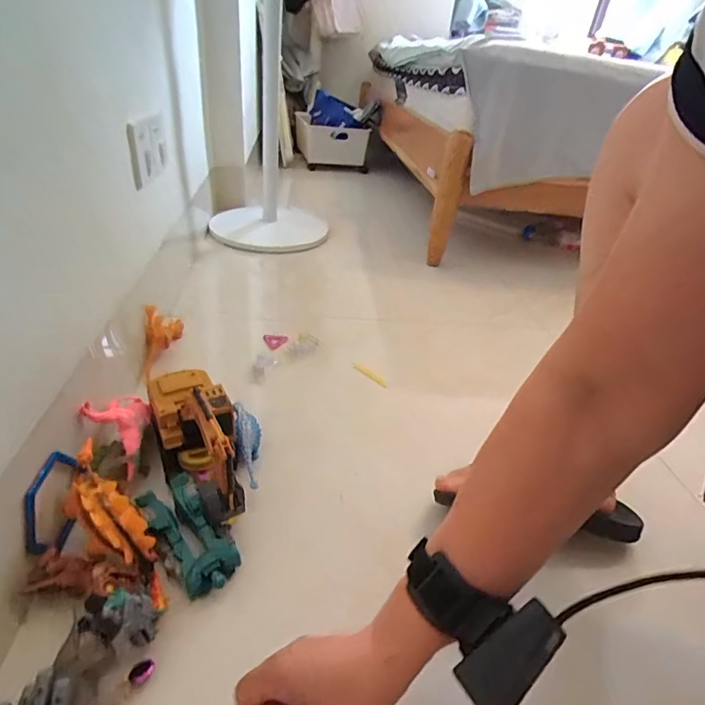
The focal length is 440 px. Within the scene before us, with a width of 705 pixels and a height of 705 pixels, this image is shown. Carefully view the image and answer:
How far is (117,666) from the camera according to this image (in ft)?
1.222

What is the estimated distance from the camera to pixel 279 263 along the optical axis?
113.3 centimetres

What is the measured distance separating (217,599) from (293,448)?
20.7 cm

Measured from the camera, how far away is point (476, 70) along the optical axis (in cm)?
97.8

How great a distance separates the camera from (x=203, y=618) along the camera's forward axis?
427 millimetres

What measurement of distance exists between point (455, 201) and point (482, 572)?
982 millimetres

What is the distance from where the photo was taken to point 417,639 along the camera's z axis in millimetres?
287

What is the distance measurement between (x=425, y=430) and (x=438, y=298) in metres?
0.521

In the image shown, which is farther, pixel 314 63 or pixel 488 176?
pixel 314 63

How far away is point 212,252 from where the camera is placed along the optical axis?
113.1 cm

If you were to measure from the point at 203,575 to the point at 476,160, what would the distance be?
0.996 metres

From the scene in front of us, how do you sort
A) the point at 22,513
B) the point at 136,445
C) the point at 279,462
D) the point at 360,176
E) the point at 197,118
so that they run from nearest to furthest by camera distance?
1. the point at 22,513
2. the point at 136,445
3. the point at 279,462
4. the point at 197,118
5. the point at 360,176

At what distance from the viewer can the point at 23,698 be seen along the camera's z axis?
0.334m

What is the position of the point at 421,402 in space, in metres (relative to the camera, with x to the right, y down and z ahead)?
(0.109, 0.079, 0.701)

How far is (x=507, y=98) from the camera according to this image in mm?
1015

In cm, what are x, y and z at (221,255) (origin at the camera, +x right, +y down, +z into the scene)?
(-33.0, -24.3, 111.1)

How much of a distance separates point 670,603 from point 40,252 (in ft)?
4.337

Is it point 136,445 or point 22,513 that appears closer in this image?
point 22,513

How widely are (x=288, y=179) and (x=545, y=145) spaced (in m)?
1.095

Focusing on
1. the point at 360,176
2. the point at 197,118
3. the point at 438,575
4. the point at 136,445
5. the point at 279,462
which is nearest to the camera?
the point at 438,575

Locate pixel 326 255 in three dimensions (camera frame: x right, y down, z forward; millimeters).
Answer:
(-70, -265, 1200)

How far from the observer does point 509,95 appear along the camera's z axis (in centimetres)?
101.5
